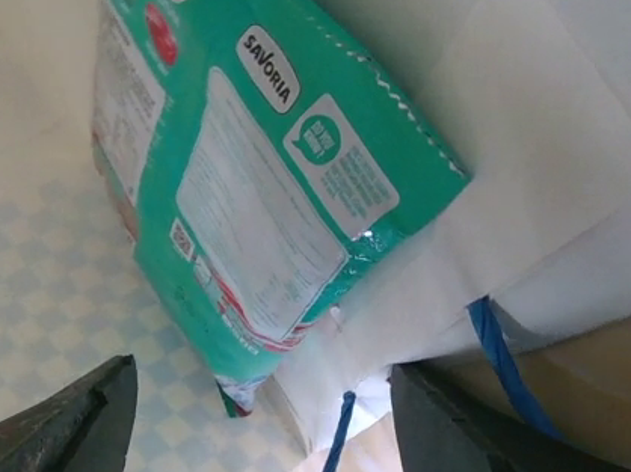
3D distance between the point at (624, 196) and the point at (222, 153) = 8.2 centimeters
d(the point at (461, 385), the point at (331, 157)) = 5.6 centimeters
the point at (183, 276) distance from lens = 18.0 centimeters
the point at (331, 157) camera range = 10.9 centimeters
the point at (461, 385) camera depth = 12.5 centimeters
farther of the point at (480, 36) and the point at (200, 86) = the point at (200, 86)
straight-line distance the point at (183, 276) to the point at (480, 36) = 11.7 centimeters
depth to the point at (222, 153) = 13.3 centimeters
